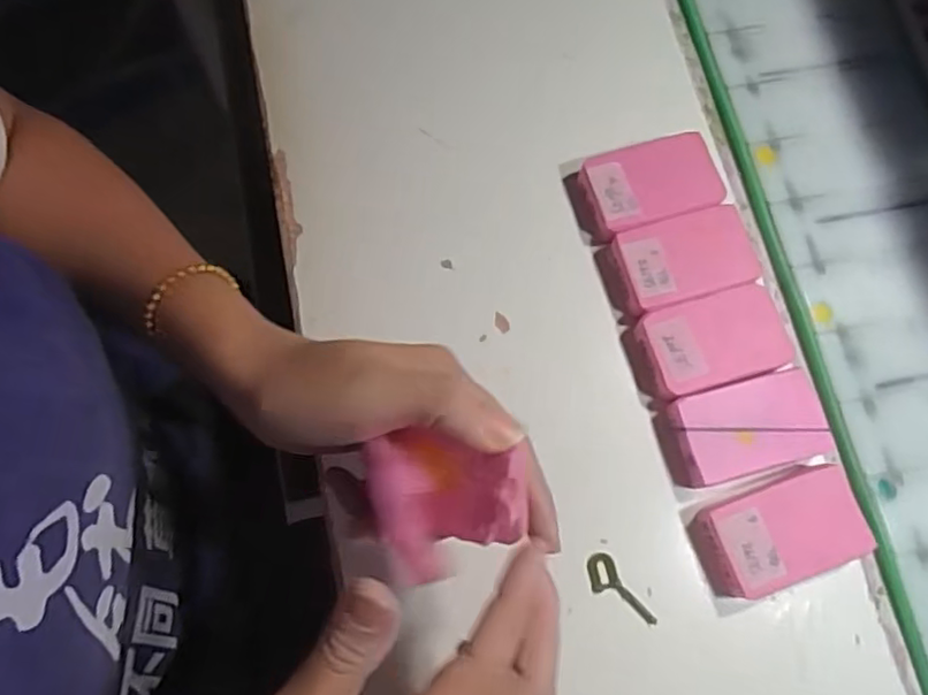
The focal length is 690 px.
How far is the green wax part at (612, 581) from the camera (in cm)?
33.3
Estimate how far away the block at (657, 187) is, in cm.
38.1
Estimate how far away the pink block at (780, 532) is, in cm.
33.6
